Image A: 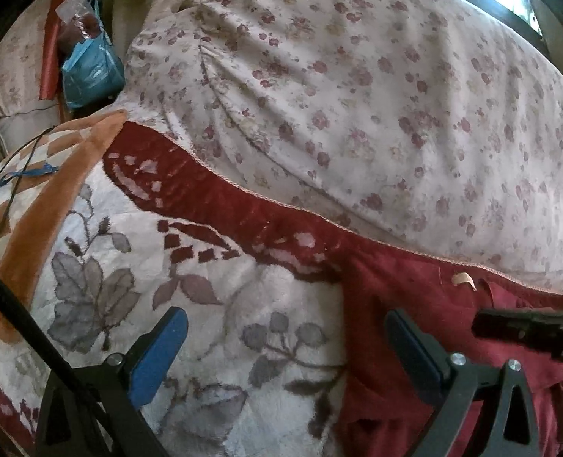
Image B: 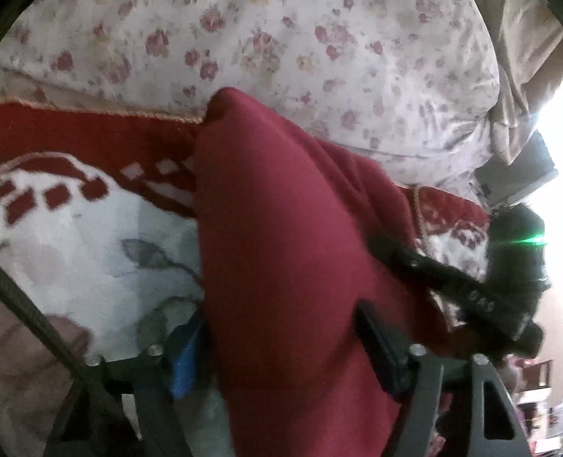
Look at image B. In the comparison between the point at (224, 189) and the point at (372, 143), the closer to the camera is the point at (224, 189).
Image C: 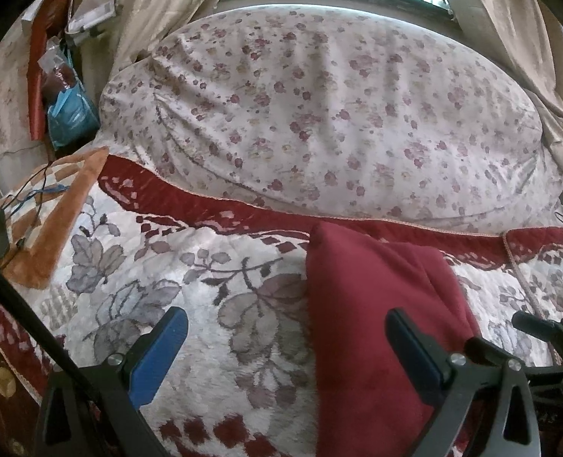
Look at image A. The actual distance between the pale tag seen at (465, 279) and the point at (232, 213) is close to 0.34 m.
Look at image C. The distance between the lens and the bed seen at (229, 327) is 0.23 m.
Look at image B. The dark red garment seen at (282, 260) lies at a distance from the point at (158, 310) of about 0.08 m.
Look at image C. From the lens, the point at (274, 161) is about 0.47 m away.
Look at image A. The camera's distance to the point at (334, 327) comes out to 0.19 m.
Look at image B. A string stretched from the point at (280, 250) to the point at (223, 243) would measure 0.03 m.
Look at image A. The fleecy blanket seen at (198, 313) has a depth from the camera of 0.20 m.
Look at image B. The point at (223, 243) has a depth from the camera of 0.10 m.
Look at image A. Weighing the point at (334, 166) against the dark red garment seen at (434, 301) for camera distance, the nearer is the dark red garment seen at (434, 301).
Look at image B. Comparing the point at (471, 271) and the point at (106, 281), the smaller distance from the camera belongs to the point at (106, 281).
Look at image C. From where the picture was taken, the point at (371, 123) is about 0.44 m away.
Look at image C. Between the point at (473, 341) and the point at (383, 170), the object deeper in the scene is the point at (383, 170).
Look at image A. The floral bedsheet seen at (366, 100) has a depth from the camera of 0.30 m.
